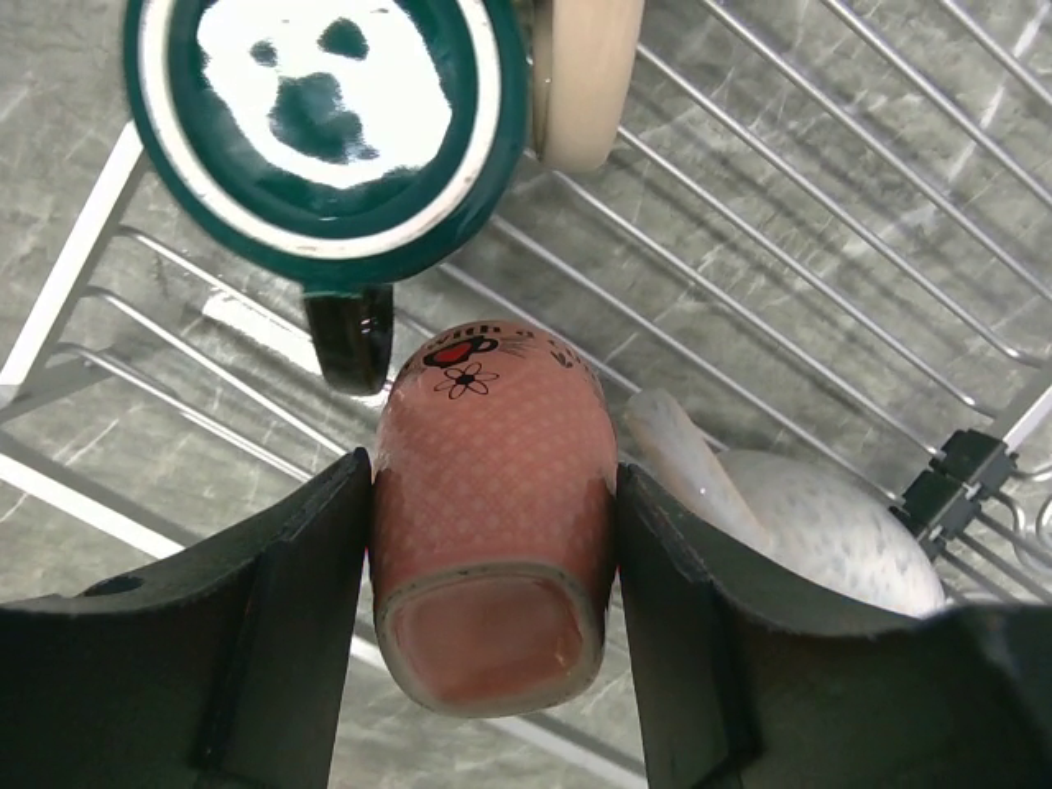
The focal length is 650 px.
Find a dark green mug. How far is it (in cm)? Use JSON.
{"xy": [341, 138], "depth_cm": 12.9}
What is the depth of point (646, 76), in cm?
24.9
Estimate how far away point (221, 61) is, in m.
0.124
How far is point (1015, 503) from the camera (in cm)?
23.8
